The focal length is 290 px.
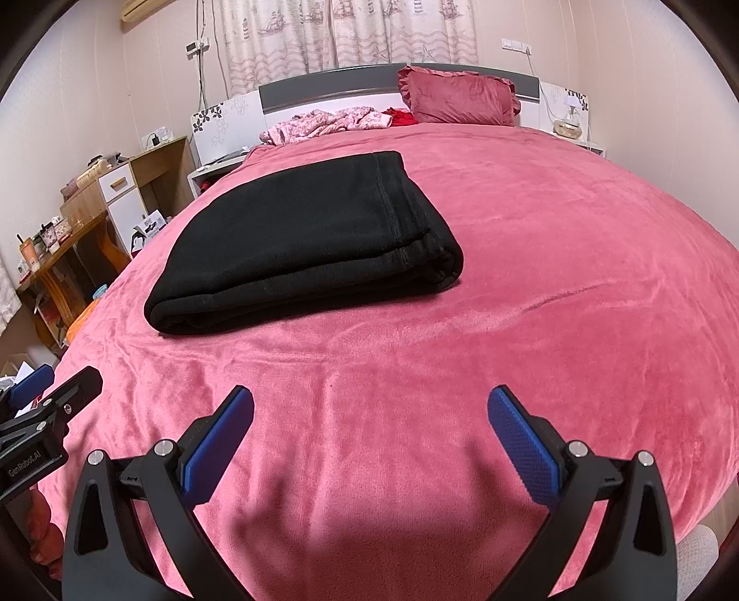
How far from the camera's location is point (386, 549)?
10.0 centimetres

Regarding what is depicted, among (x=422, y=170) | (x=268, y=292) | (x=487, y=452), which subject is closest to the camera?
(x=487, y=452)

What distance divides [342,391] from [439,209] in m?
0.28

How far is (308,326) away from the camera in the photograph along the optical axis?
221mm

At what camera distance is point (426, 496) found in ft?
0.39

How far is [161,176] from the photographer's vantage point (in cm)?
166.0

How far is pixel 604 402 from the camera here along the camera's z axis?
0.13 metres

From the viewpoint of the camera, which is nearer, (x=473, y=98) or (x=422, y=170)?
(x=422, y=170)

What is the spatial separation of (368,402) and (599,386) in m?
0.16

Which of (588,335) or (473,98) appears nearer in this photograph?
(588,335)

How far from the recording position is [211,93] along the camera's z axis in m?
1.35

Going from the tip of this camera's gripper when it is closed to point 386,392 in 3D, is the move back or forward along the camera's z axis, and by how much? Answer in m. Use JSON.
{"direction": "forward", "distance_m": 0.042}

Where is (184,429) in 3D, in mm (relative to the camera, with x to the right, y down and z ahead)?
(-131, 85, 158)

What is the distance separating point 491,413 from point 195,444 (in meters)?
0.12

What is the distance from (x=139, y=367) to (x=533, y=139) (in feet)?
4.59

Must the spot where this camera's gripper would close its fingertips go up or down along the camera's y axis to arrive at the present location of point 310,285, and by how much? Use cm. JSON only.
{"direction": "up", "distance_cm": 5.5}

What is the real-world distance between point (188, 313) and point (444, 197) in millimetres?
361

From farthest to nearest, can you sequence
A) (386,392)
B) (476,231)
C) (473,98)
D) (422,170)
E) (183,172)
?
(183,172) > (473,98) > (422,170) > (476,231) > (386,392)

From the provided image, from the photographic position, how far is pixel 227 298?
20.8 cm

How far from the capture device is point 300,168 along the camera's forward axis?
0.34 m

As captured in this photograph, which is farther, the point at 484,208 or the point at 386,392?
the point at 484,208

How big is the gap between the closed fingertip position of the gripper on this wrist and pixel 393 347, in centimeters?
7.0

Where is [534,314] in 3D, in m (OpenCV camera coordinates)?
(0.133, 0.003, 0.201)

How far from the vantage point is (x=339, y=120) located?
4.328 ft

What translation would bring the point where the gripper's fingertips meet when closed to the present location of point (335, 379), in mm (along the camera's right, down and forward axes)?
(-23, 9, 53)

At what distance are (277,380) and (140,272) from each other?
40.3 cm

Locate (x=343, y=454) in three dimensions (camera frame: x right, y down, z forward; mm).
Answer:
(-14, 80, 143)
